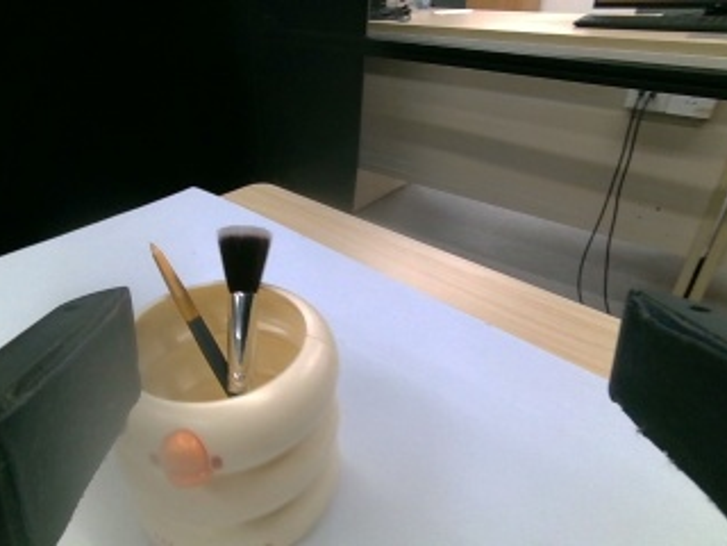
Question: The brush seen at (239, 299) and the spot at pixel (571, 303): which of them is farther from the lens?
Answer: The spot at pixel (571, 303) is further.

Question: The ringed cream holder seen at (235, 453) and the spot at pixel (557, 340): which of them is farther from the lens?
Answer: The spot at pixel (557, 340) is further.

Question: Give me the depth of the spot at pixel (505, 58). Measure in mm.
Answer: 1007 millimeters, roughly.

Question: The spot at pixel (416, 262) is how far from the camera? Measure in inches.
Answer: I'd say 19.0 inches.

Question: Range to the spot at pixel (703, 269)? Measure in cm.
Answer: That's 131.0 centimeters.

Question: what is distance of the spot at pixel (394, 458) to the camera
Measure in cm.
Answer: Depth: 27.0 centimeters.

